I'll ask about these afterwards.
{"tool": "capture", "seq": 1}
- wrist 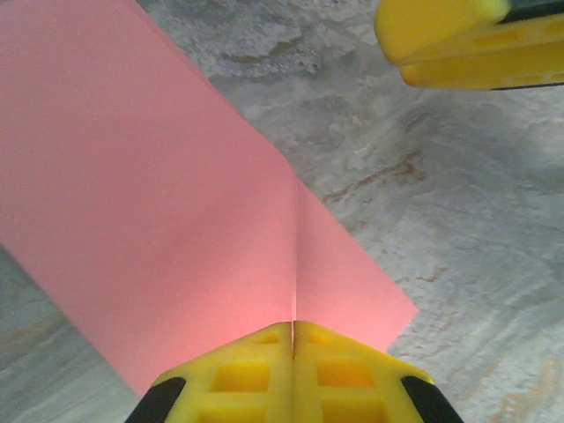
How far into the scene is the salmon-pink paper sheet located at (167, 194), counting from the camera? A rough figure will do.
135mm.
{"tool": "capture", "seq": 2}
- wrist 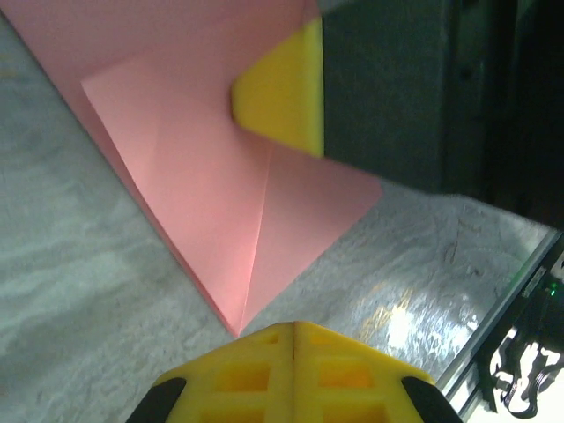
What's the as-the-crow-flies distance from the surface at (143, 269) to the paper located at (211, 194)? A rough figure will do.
33mm.
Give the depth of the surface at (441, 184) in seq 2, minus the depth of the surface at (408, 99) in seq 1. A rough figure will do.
-75mm.
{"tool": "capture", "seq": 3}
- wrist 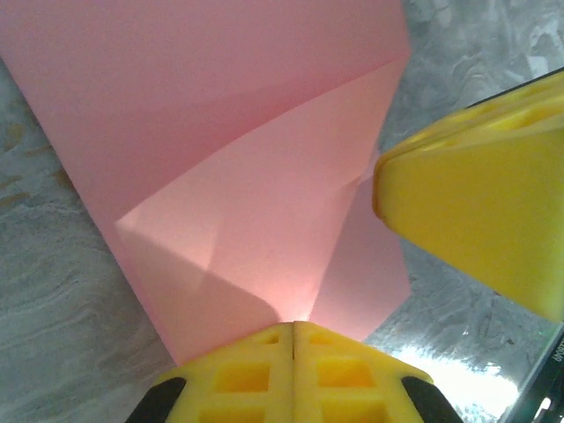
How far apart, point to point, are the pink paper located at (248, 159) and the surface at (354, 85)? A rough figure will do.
52mm.
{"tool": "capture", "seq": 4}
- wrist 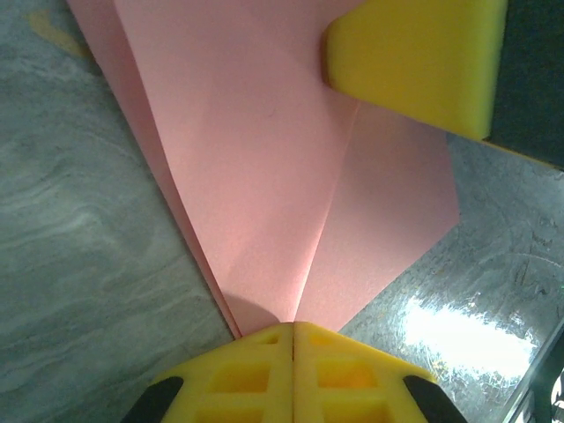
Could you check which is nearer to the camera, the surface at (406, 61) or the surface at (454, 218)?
The surface at (406, 61).
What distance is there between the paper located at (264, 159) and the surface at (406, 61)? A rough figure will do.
36mm.
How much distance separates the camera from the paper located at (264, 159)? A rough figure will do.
82mm.
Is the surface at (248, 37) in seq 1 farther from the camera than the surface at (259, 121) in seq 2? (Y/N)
Y.
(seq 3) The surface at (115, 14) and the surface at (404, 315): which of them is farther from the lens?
The surface at (404, 315).
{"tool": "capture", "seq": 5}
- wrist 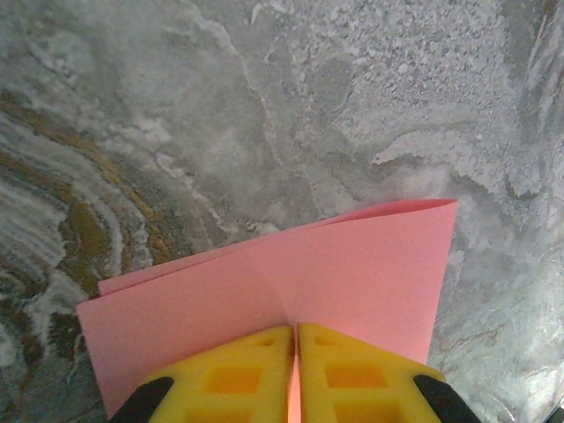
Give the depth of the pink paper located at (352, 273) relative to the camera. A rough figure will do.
98mm.
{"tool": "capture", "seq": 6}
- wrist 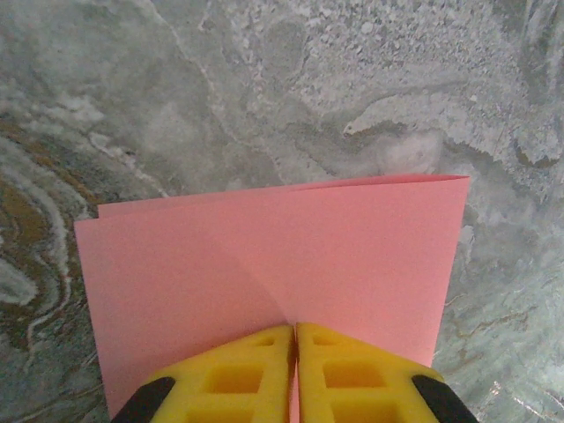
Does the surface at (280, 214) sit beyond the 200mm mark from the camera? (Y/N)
N.
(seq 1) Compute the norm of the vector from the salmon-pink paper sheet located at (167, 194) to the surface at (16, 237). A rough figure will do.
54mm.
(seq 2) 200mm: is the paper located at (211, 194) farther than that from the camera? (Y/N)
N.
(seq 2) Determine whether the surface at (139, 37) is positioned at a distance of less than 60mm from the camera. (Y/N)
N.
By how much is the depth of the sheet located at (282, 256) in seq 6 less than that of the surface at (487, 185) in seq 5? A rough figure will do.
49mm.
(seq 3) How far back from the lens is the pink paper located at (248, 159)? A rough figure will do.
100mm.
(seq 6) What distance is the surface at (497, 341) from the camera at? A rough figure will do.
162mm.
